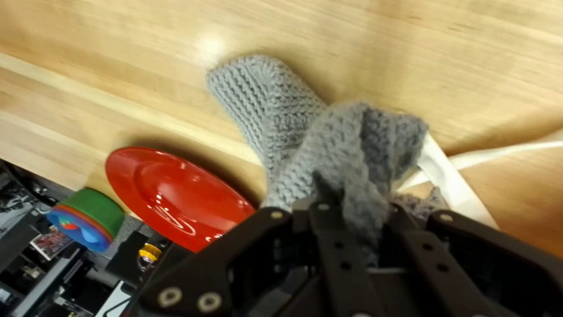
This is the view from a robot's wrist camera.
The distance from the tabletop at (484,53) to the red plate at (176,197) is 0.413 m.
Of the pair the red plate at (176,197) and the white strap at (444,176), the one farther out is the red plate.
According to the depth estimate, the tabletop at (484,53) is 0.186 m from the camera.
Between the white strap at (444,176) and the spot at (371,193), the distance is 0.155 m.
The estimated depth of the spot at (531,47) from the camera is 0.176 m.
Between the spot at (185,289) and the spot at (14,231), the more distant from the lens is the spot at (14,231).
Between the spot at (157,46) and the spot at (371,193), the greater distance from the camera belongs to the spot at (157,46).
